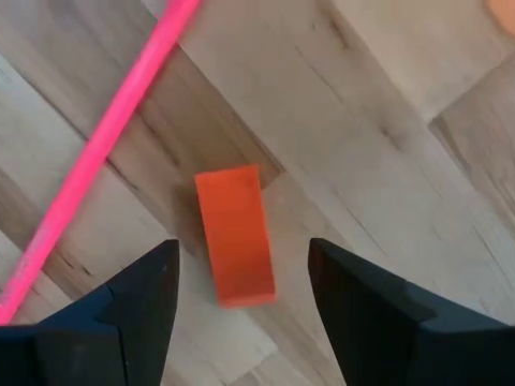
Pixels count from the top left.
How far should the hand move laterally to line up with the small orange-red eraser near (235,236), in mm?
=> Left 4 mm
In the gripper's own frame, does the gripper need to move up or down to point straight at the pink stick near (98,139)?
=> Up
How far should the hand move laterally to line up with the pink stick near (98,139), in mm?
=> Left 49 mm
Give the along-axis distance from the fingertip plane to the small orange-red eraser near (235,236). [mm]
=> 7 mm
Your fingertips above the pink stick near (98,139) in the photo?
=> No
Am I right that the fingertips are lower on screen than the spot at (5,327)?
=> No
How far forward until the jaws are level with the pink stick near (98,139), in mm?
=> 15 mm
